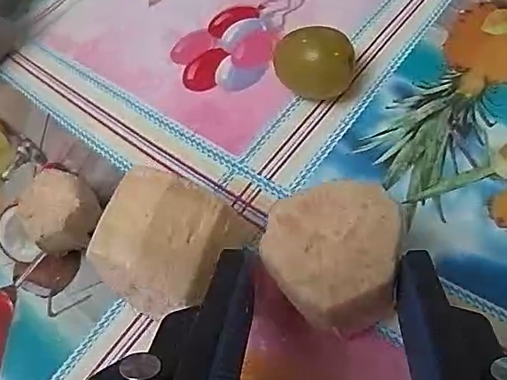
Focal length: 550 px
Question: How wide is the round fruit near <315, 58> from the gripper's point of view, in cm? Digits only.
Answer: 2.6

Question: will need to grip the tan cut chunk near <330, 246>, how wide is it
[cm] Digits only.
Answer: 2.9

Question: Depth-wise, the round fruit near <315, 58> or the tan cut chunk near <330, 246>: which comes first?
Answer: tan cut chunk

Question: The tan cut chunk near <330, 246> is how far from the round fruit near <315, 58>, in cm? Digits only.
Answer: 7.1

